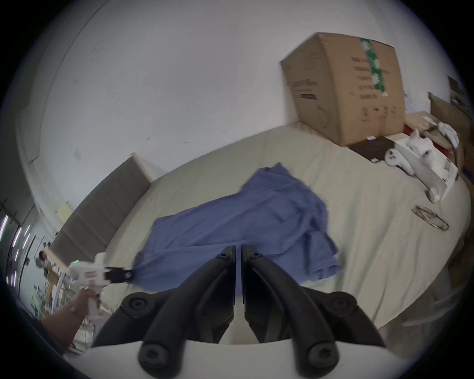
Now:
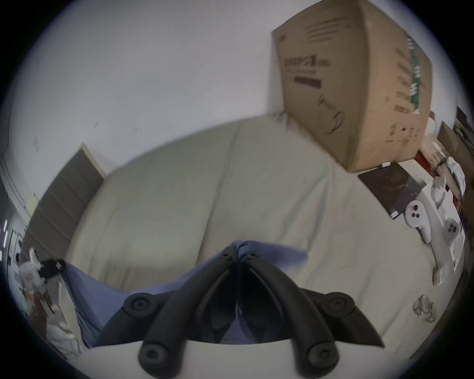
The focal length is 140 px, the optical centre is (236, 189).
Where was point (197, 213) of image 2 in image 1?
[250, 177]
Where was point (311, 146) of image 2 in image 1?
[317, 138]
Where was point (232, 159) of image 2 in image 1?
[266, 151]
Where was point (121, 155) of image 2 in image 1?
[170, 163]
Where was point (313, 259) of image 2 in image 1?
[320, 184]
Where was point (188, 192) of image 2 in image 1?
[241, 170]
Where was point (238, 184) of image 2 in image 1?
[273, 161]
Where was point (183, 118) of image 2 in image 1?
[224, 132]
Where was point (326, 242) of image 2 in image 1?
[327, 176]
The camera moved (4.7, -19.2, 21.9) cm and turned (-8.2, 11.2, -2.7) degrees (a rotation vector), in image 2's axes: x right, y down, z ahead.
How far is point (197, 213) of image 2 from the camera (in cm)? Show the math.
Same point in image 1: (250, 177)
Lens distortion: small
Corrected for the turn = (250, 177) rotated by (8.2, -11.2, 2.7) degrees = (224, 156)
Shift in y = 156 - 213 = -57 px
Pixels from centre = 156 - 189 = -33 px
Depth = (focal length * move down - pixels from centre * move ahead) / shift = (140 * (-19.2) - (-33) * 21.9) / (-57) = (-2688 - (-722.7)) / (-57) = -1965.3 / (-57) = 34.5 cm
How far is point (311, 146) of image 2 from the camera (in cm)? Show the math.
Same point in image 1: (317, 138)
Lens distortion: too large to triangulate
Depth by eye ~ 43.3 cm
